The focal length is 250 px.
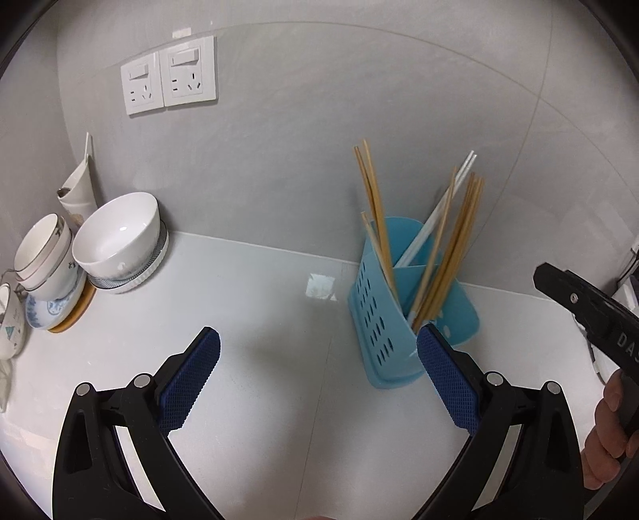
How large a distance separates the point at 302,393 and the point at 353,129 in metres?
0.311

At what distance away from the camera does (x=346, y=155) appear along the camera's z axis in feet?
0.899

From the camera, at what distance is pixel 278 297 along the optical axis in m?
0.349

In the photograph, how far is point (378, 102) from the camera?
8.62 inches

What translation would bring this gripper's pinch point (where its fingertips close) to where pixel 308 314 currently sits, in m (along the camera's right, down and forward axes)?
(-0.012, 0.036, 0.205)

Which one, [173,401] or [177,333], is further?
[177,333]

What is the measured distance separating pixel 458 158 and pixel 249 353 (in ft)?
1.166

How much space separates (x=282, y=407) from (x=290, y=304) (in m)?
0.144

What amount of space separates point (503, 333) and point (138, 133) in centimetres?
69.4

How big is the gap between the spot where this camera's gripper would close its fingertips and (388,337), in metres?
0.122

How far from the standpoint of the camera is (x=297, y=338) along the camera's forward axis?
1.015ft

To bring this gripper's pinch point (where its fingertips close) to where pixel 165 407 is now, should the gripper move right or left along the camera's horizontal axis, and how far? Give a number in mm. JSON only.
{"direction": "left", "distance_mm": 48}

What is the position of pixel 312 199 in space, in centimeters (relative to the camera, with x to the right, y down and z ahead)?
(-0.6, -8.8, 32.8)

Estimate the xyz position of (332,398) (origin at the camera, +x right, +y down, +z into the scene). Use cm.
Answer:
(1.8, 15.9, 25.9)

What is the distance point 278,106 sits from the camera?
0.239 metres

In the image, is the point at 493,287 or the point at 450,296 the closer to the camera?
the point at 450,296

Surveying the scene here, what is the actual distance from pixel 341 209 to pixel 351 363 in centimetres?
20.5

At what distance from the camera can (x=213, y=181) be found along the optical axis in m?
0.329

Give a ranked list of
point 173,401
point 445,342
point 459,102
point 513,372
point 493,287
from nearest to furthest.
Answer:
1. point 173,401
2. point 445,342
3. point 459,102
4. point 513,372
5. point 493,287

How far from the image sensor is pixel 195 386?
0.079 m

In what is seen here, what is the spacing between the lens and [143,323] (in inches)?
11.49

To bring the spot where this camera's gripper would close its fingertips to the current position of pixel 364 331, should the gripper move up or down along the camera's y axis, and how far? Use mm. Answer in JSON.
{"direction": "down", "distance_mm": 50}

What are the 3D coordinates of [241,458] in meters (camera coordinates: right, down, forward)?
(-0.084, 0.216, 0.198)

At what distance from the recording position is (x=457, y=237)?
0.222 m

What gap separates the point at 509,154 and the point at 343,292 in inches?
12.22

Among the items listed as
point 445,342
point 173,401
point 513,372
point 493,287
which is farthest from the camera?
point 493,287

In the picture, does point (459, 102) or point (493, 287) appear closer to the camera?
point (459, 102)
